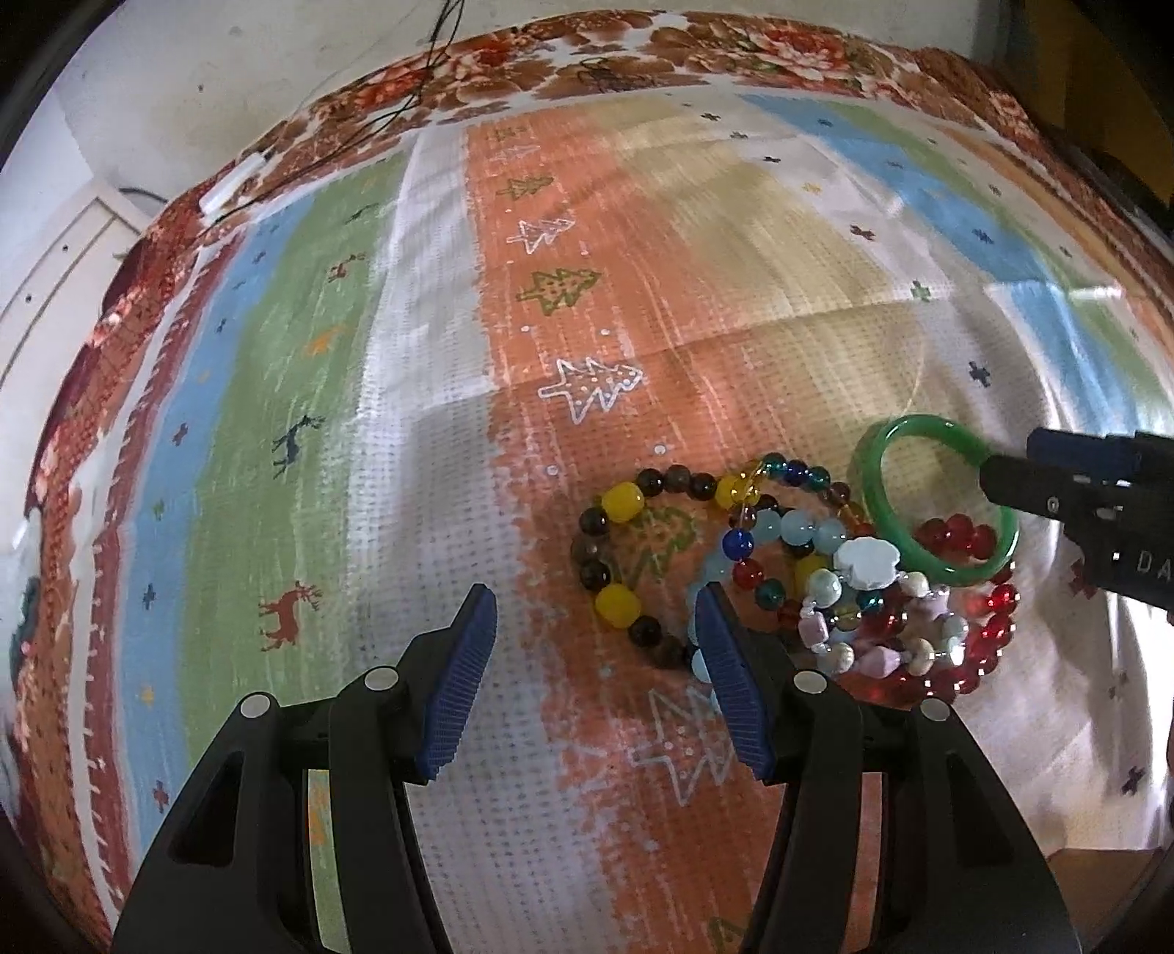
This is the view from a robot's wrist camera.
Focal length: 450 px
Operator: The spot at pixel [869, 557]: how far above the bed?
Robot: 0.7 inches
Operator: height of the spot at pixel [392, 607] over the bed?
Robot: 0.0 inches
